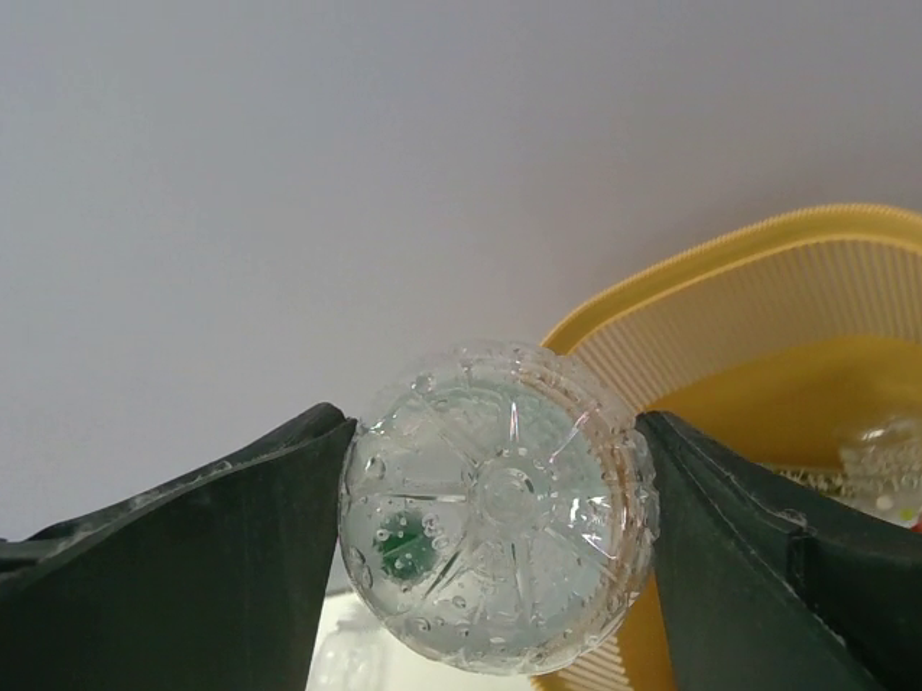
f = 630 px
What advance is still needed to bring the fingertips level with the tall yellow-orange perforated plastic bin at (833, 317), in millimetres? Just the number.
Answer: 176
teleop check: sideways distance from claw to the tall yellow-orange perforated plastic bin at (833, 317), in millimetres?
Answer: right 205
